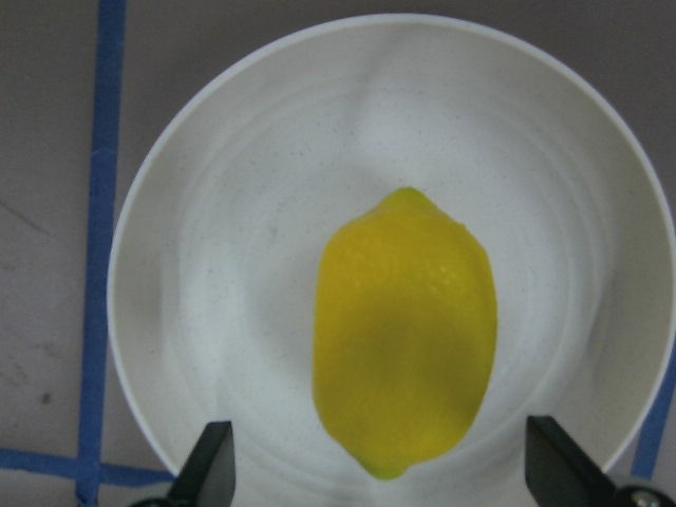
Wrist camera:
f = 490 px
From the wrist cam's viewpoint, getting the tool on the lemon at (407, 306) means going up.
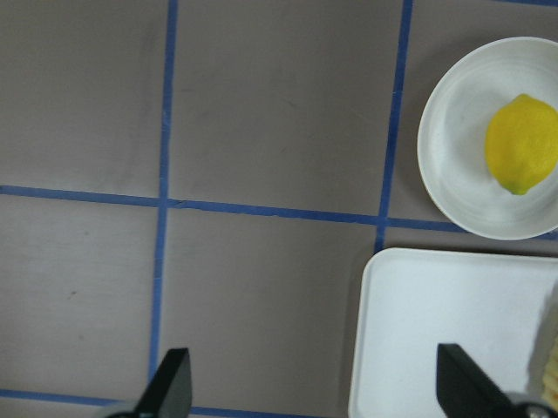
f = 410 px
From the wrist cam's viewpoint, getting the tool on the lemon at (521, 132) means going up.
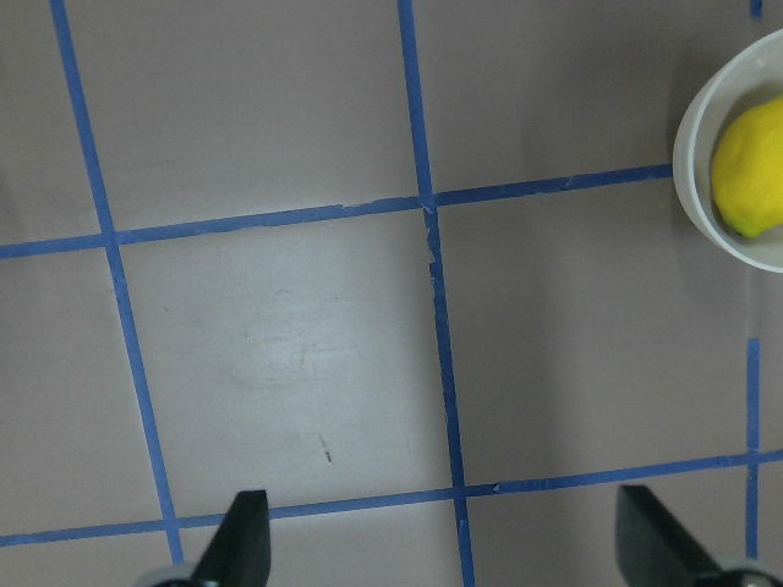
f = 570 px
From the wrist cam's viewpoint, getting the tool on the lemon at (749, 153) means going up.
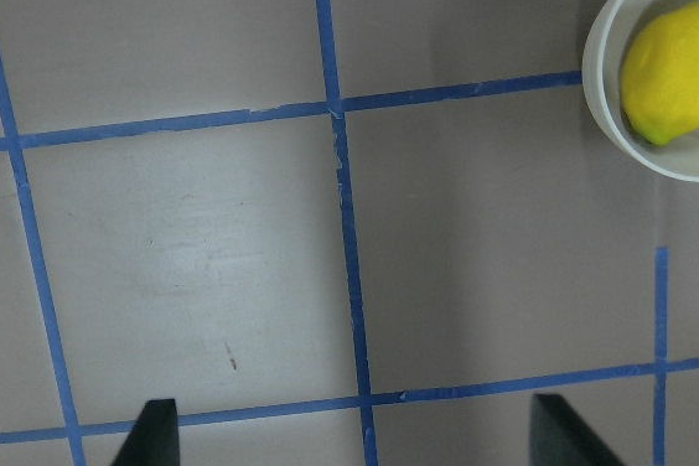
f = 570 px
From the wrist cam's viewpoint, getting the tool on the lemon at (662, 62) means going up.
